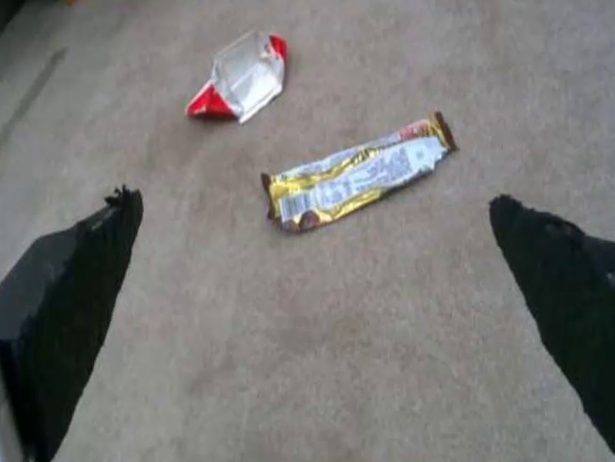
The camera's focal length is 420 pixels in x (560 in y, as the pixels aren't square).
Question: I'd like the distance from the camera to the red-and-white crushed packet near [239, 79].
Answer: 55.7 centimetres

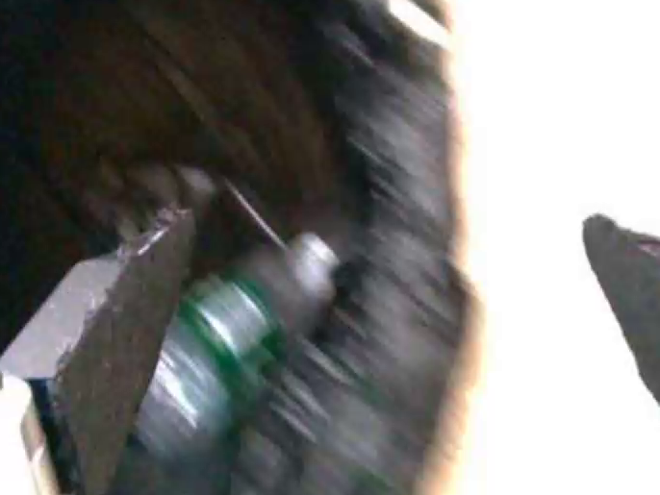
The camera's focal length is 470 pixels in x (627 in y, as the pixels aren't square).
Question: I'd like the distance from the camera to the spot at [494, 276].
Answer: 45.5 centimetres

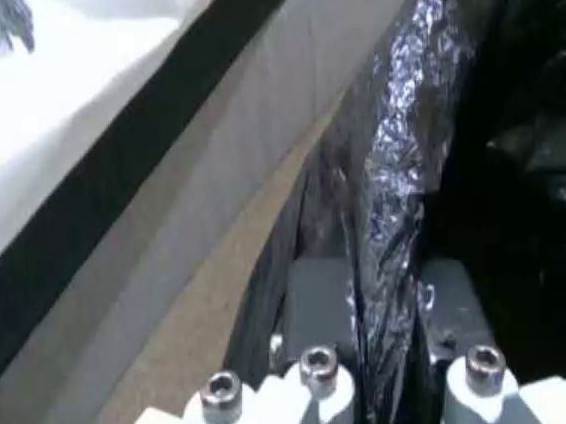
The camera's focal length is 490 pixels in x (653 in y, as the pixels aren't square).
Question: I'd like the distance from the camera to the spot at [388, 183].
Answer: 11.3 centimetres

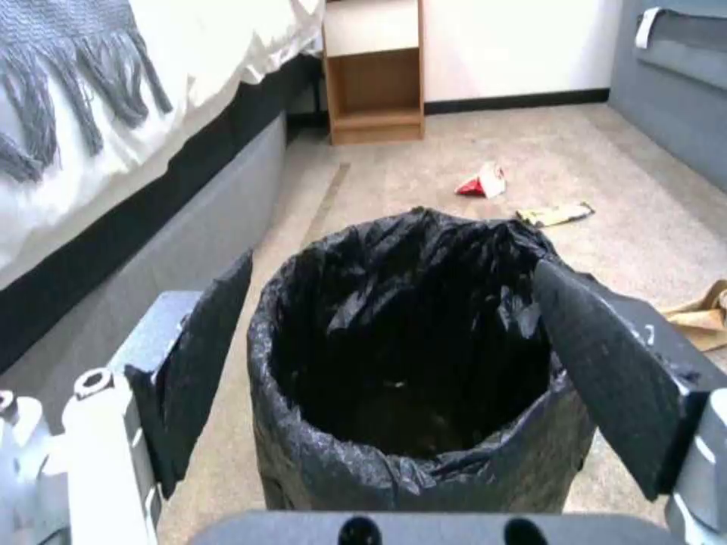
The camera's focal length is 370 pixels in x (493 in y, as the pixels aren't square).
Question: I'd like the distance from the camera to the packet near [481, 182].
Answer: 110.2 centimetres

